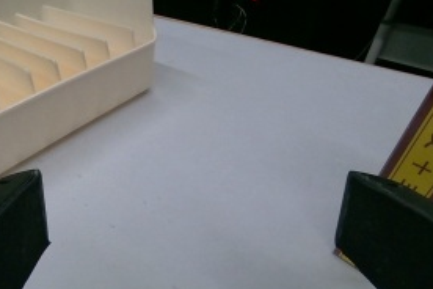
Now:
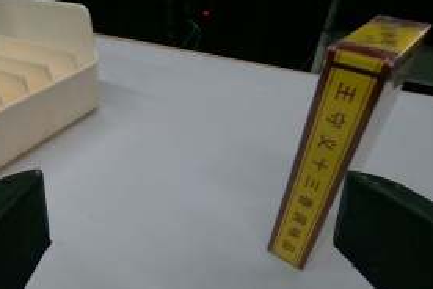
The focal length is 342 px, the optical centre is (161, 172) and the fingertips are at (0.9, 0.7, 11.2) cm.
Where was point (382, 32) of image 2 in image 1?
out of view
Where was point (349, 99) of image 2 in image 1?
out of view
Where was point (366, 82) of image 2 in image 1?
out of view
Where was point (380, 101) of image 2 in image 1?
out of view
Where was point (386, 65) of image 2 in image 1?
out of view
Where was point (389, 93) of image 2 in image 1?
out of view
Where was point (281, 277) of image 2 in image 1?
[344, 282]
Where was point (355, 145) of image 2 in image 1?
out of view
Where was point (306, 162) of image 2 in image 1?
[404, 163]
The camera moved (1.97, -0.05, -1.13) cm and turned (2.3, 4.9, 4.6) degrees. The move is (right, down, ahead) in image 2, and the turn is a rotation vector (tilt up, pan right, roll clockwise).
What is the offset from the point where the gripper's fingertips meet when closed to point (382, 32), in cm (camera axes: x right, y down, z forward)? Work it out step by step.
Same point in image 1: out of view, so can't triangulate
Depth by eye ≈ 14.3 cm
Right of the camera = (x − centre x) × depth ÷ focal length = (382 − 161) × 14.3 ÷ 342 = 9.2 cm
Down from the camera = (y − centre y) × depth ÷ focal length = (32 − 172) × 14.3 ÷ 342 = -5.9 cm
From the fingertips = (right, down, depth) − fingertips = (9.2, -5.9, 14.3) − (0.9, 0.7, 11.2) = (8.3, -6.6, 3.1) cm
Would closing now pinch that exact spot? no
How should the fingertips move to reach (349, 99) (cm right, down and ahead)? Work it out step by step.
Same point in image 1: out of view, so can't triangulate
Depth by eye ≈ 13.2 cm
Right of the camera = (x − centre x) × depth ÷ focal length = (349 − 161) × 13.2 ÷ 342 = 7.3 cm
Down from the camera = (y − centre y) × depth ÷ focal length = (99 − 172) × 13.2 ÷ 342 = -2.8 cm
From the fingertips = (right, down, depth) − fingertips = (7.3, -2.8, 13.2) − (0.9, 0.7, 11.2) = (6.4, -3.5, 2.0) cm
Would closing now pinch that exact spot? no
